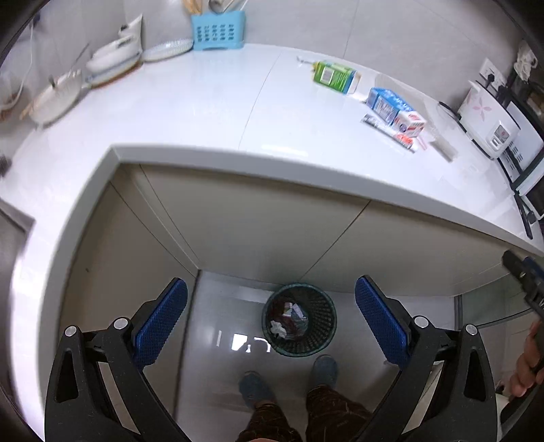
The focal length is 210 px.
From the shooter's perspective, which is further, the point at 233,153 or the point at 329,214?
the point at 329,214

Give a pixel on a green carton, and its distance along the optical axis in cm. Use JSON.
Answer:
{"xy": [335, 77], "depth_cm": 32.6}

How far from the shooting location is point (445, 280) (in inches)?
25.29

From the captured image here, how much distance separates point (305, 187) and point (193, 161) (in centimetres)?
16.2

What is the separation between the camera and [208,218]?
43.3cm

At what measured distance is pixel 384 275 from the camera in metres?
0.611

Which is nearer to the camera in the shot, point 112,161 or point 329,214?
point 112,161

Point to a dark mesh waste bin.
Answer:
(299, 320)

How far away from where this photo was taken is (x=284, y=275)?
0.738 meters

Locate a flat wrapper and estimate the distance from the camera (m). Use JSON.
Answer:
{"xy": [390, 131], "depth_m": 0.281}

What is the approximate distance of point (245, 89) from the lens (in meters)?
0.315

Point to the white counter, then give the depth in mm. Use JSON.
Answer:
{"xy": [190, 112], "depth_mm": 274}

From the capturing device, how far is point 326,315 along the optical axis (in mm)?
751

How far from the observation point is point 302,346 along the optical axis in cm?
72.6

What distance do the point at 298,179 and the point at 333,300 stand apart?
2.875ft

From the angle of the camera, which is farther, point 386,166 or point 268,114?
point 268,114

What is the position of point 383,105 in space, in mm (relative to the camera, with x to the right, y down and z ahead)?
(207, -215, 297)

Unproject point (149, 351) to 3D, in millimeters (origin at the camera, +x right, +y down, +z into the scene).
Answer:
(-48, 50, 62)

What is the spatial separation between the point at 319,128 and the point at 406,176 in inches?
5.69

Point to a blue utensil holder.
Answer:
(217, 30)

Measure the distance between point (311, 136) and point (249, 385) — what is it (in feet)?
3.095

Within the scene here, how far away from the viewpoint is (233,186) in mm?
319
